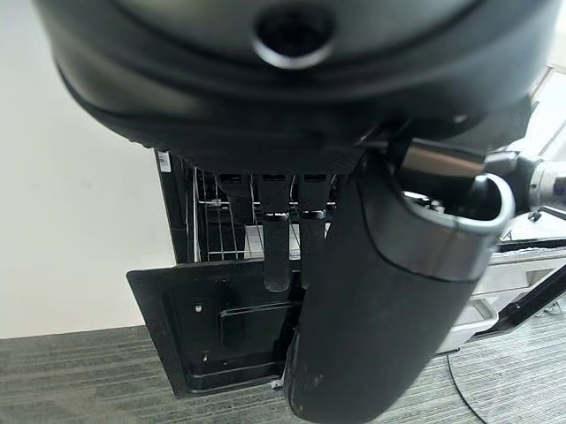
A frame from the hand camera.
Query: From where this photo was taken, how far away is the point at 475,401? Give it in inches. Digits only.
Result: 31.2
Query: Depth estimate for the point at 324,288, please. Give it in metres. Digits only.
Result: 0.083
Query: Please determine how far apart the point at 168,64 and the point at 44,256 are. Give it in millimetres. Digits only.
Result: 716
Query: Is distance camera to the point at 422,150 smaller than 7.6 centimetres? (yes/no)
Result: Yes.
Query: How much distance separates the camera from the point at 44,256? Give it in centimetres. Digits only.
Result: 54.9
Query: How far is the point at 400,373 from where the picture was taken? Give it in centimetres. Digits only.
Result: 8.0
